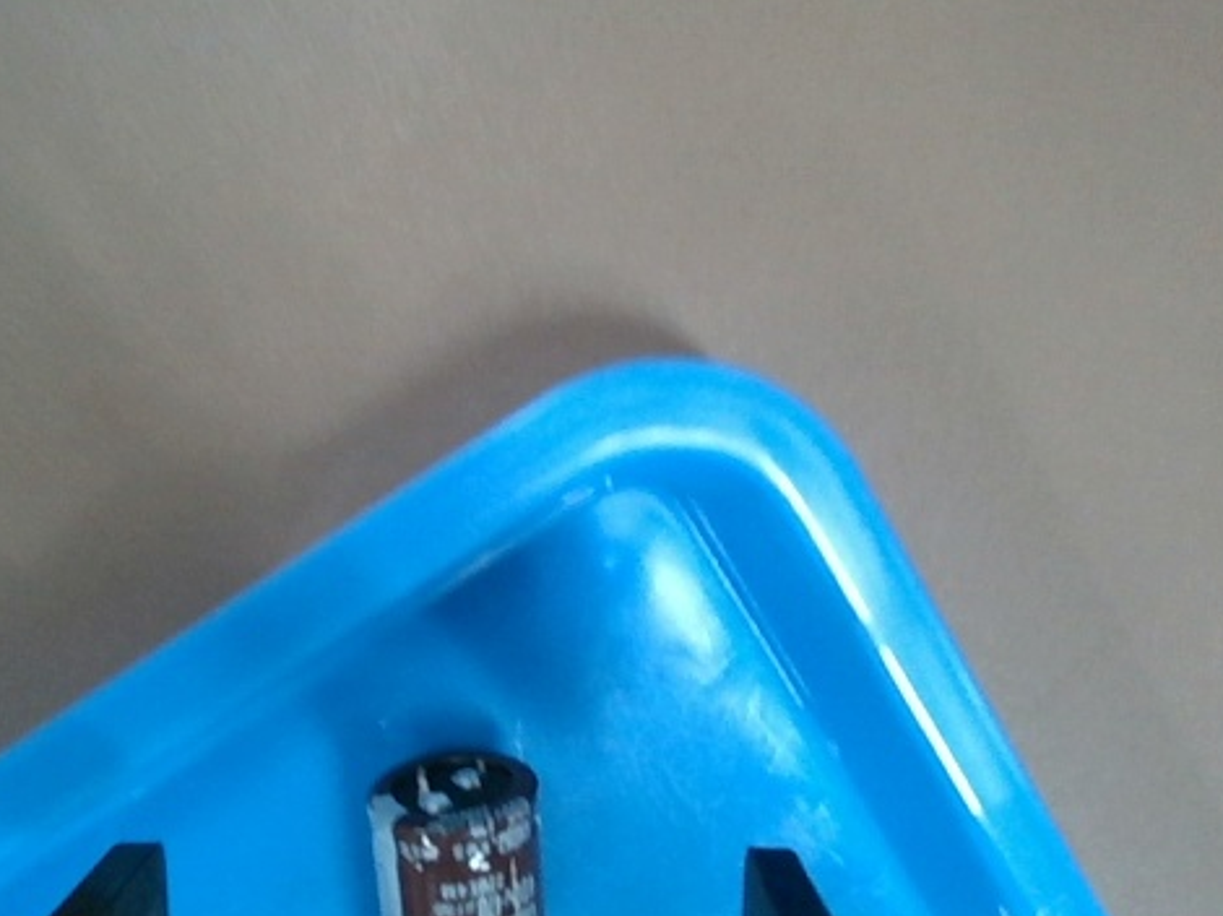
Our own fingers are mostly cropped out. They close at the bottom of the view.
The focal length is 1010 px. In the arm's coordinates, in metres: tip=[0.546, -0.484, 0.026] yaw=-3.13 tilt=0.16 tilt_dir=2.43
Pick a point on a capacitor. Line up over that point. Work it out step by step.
Capacitor: at (459, 909)
Where the gripper would land: (453, 889)
Error right in the image: about 0.001 m
Error up in the image: about -0.004 m
Image right, in the arm's axes = (cos(yaw), sin(yaw)) = (cos(-3.13), sin(-3.13)) = (-1.000, -0.012)
Image up, in the arm's axes = (-sin(yaw), cos(yaw)) = (0.012, -1.000)
Move = error right * image right + error up * image up = 0.001 * (-1.000, -0.012) + (-0.004) * (0.012, -1.000) = (-0.001, 0.004) m
Goal = tip + move = (0.546, -0.484) + (-0.001, 0.004) = (0.545, -0.480) m
Distance to move = sqrt((-0.001)^2 + 0.004^2) = 0.004 m
Lined up before moving (within 0.02 m)? 0.004 < 0.02, so yes
